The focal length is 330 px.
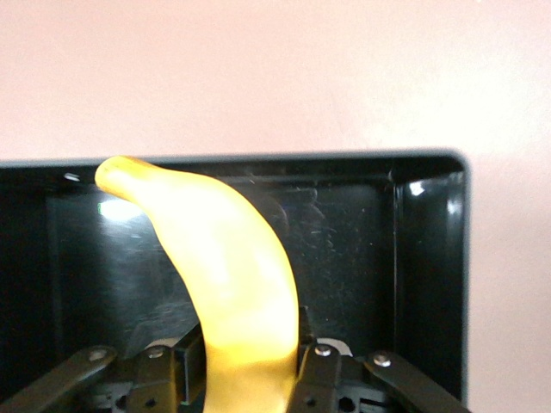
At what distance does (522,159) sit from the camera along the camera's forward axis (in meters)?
0.278

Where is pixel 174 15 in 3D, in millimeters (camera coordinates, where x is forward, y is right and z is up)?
(280, -88, 165)

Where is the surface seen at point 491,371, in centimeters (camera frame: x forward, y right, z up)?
(28.8, 18.6, -14.1)

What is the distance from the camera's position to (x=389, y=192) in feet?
0.923

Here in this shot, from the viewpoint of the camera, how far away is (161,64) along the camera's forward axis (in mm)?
282

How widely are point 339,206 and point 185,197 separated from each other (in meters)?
0.179

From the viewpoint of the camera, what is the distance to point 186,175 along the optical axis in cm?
13.4

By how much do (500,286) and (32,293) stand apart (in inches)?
15.44

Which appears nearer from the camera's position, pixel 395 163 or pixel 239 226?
pixel 239 226

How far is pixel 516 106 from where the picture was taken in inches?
10.88

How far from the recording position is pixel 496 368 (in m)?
0.288

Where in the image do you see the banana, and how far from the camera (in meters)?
(232,276), 0.120 meters

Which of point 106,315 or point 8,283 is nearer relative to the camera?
point 8,283

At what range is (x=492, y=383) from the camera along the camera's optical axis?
0.947 feet

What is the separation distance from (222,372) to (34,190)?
9.78 inches

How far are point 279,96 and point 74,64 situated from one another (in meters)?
0.179

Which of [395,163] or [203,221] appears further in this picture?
[395,163]

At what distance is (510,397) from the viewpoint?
28.9 cm
